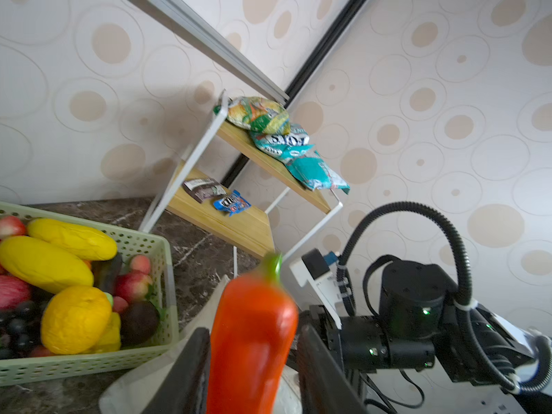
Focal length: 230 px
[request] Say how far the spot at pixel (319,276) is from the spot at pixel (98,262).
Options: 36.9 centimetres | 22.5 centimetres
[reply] 36.9 centimetres
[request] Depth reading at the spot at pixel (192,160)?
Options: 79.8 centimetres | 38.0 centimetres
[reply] 38.0 centimetres
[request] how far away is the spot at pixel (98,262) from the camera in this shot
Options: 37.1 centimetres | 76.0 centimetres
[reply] 37.1 centimetres
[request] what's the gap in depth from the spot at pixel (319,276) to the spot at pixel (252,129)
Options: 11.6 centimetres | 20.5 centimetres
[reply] 11.6 centimetres
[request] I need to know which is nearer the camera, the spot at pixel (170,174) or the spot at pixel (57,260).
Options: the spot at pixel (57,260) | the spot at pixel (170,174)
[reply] the spot at pixel (57,260)
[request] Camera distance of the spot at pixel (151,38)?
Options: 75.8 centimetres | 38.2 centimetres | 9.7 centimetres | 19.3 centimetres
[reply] 38.2 centimetres
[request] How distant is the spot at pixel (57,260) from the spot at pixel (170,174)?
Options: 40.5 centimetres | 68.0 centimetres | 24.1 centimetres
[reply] 40.5 centimetres
